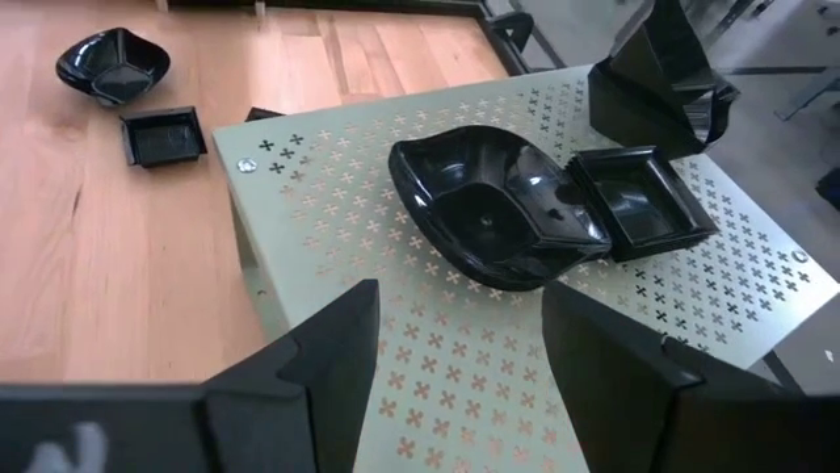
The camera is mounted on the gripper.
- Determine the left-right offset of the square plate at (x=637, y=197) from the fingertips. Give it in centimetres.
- 11.3 centimetres to the right
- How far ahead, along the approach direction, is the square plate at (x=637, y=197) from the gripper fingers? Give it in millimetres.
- about 137 millimetres
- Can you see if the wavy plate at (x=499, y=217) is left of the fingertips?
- no
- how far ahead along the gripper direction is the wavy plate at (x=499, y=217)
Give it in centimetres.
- about 9.4 centimetres
